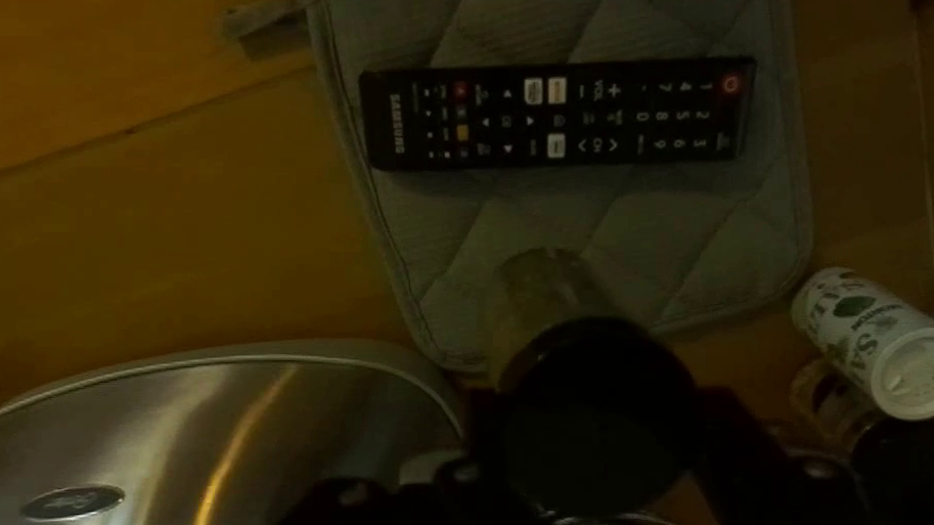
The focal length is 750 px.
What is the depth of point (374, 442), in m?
0.329
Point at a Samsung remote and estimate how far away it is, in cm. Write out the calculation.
Pixel: (558, 114)
Endpoints: (363, 123), (749, 108)
Span in the image = sqrt((749 - 363)^2 + (123 - 108)^2) = 386 px
Actual span ≈ 17.1 cm
Depth = focal length * actual span / span in the image = 750 * 17.1 / 386 = 33.2 cm
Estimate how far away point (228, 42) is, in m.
0.348
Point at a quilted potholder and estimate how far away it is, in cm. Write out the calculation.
Pixel: (655, 226)
Endpoints: (356, 177), (800, 128)
Span in the image = sqrt((800 - 356)^2 + (177 - 128)^2) = 447 px
Actual span ≈ 21.3 cm
Depth = focal length * actual span / span in the image = 750 * 21.3 / 447 = 35.7 cm
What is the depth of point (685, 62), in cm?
32.3
